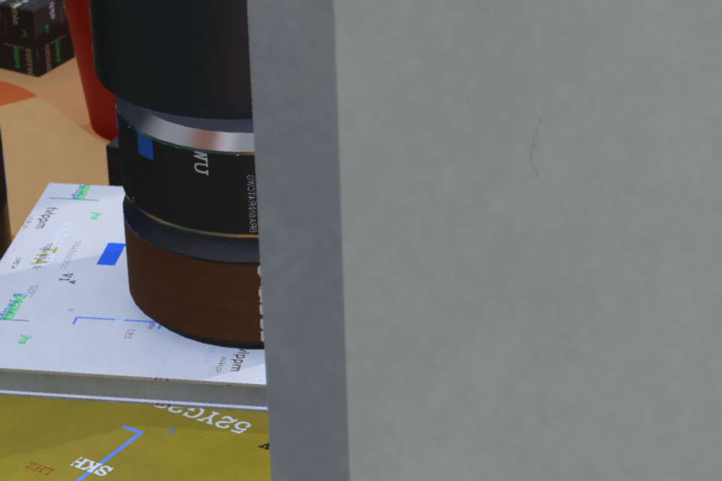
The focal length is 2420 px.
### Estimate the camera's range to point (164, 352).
The camera is 0.712 m from point (164, 352).

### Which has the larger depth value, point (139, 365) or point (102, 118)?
Looks like point (102, 118).

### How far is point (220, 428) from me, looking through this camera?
About 0.692 m.

